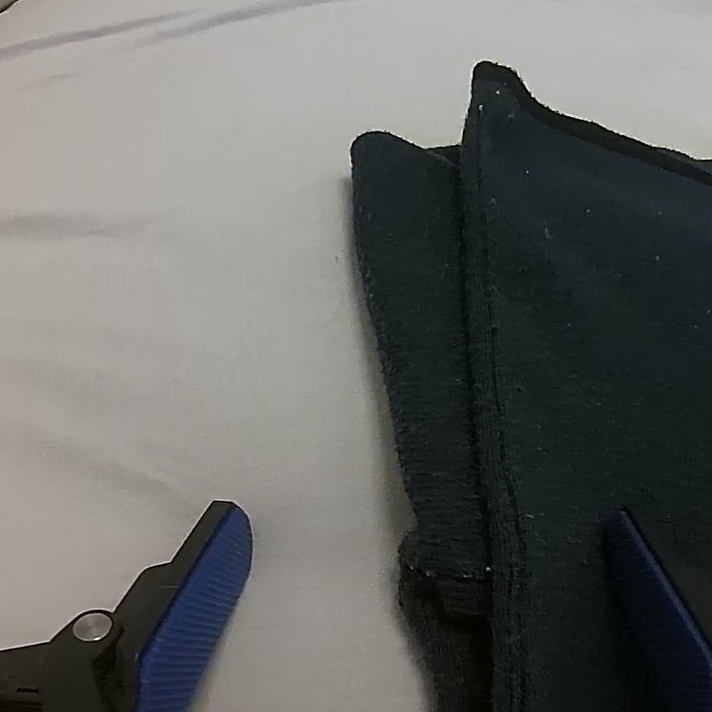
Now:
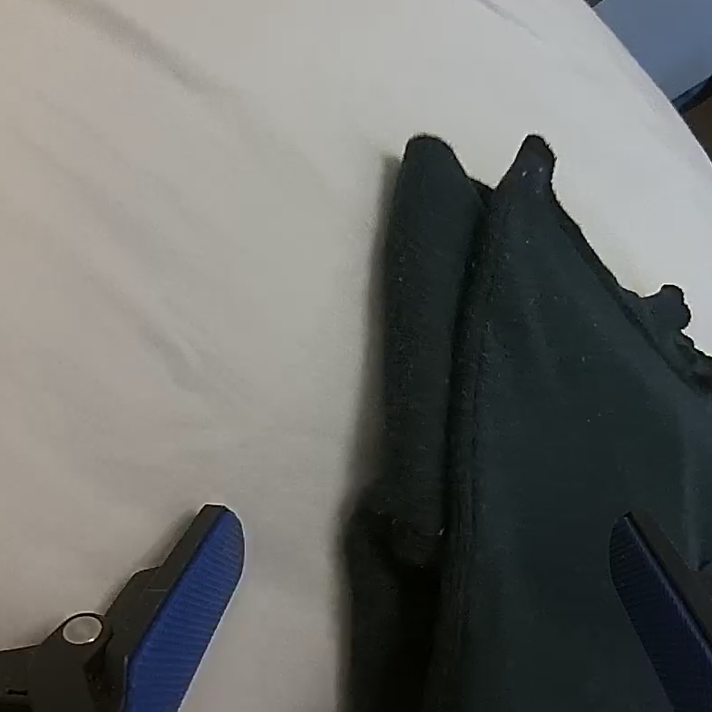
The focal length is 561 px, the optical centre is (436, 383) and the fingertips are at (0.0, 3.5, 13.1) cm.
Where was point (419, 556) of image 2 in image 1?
[467, 606]
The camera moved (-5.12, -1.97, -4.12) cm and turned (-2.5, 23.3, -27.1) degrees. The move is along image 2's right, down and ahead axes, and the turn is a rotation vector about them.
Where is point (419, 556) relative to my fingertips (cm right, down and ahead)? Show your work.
Same point in image 1: (467, 606)
Lens distortion: small
Without the rotation = (467, 606) rotated by (2.5, -23.3, 27.1) degrees = (128, 532)
Disparity in x = 128 - 419 = -291 px
Pixels from centre = 128 - 436 = -308 px
Depth = (focal length * move right - pixels from centre * move ahead) / disparity = (561 * (-5.12) - (-308) * (-4.12)) / (-291) = (-2872.32 - 1268.96) / (-291) = -4141.28 / (-291) = 14.2 cm
Right of the camera = (x - centre x) * depth / focal length = (419 - 436) * 14.2 / 561 = -0.4 cm
Down from the camera = (y - centre y) * depth / focal length = (556 - 383) * 14.2 / 561 = 4.4 cm
From the fingertips = (right, down, depth) - fingertips = (-0.4, 4.4, 14.2) - (0.0, 3.5, 13.1) = (-0.4, 0.9, 1.1) cm
Between the fingers? maybe
